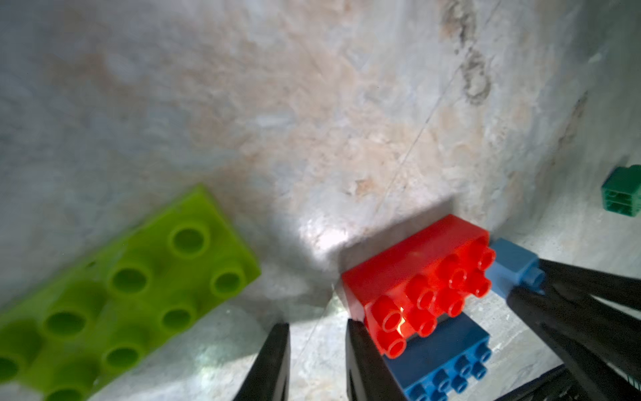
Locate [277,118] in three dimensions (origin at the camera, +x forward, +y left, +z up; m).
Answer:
(0.068, 0.012, 0.024)

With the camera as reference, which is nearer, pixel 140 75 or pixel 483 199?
pixel 140 75

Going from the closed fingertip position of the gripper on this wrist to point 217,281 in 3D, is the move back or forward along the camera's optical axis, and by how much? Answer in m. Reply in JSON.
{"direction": "back", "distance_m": 0.030}

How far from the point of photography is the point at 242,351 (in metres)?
0.09

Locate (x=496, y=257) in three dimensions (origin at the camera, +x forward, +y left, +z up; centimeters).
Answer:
(13.0, -10.5, -2.9)

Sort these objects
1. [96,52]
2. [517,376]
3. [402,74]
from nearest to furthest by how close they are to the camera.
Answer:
1. [96,52]
2. [402,74]
3. [517,376]

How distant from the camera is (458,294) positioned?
103mm

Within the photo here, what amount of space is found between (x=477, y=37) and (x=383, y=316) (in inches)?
4.09

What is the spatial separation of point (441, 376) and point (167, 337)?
136 mm

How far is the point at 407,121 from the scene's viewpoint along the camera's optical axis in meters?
0.09

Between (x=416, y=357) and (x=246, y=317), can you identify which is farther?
(x=416, y=357)

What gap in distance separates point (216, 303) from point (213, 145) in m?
0.04

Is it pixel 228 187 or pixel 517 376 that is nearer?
pixel 228 187

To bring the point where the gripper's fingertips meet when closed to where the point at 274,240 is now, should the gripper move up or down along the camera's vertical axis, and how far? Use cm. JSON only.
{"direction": "up", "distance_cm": 3.8}

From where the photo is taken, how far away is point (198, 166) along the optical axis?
2.54 inches

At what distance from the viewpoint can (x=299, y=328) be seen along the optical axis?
99 millimetres

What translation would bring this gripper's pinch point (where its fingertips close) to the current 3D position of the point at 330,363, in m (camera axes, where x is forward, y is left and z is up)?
(0.021, -0.007, -0.027)

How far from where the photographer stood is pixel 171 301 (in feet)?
0.20

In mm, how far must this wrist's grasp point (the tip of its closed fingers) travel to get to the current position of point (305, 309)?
9

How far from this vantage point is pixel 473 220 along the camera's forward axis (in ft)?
0.39

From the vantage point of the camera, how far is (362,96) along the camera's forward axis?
7.5 cm

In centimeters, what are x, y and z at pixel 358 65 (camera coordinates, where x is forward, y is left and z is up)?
(7.1, -1.3, 4.1)

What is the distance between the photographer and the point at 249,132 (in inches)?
2.60

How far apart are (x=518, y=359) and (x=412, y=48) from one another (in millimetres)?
294

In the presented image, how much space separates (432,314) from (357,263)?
0.129ft

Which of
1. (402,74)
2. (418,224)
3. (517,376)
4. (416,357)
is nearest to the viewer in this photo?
(402,74)
